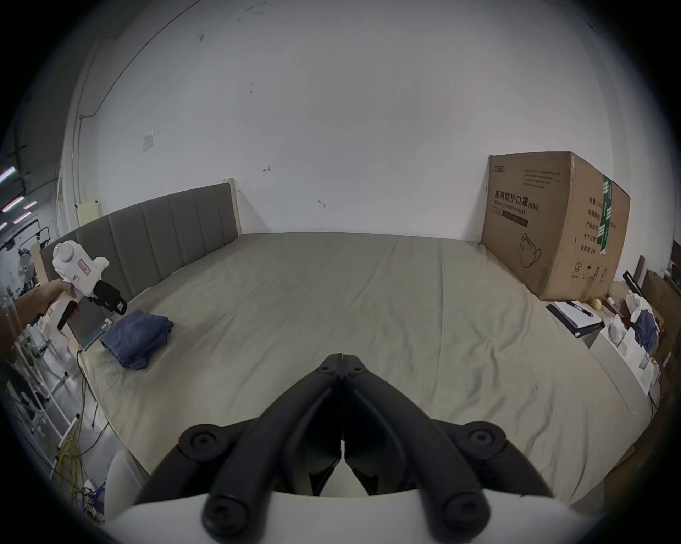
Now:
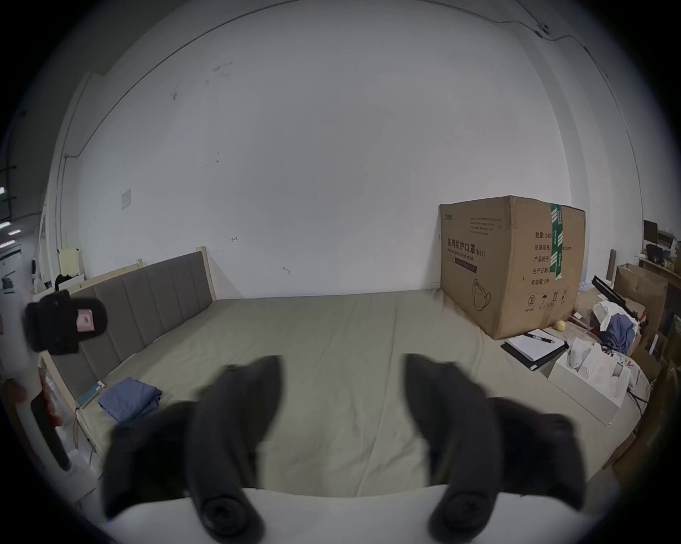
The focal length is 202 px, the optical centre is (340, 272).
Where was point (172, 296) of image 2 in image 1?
[195, 227]
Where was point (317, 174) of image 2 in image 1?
[362, 106]
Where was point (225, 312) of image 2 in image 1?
[252, 245]
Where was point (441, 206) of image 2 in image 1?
[490, 157]
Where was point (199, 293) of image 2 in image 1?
[225, 226]
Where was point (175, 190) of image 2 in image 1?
[203, 124]
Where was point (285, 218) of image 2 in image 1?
[324, 148]
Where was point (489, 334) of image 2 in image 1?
[535, 293]
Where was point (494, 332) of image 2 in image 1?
[541, 292]
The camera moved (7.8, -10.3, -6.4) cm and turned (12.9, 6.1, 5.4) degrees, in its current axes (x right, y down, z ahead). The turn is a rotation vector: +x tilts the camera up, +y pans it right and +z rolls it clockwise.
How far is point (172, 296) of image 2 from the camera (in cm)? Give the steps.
Match in image 1: (195, 227)
Lens distortion: too large to triangulate
Estimated depth ≈ 84.8 cm
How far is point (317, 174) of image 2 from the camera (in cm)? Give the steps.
Match in image 1: (362, 106)
Lens distortion: too large to triangulate
Estimated depth ≈ 103.7 cm
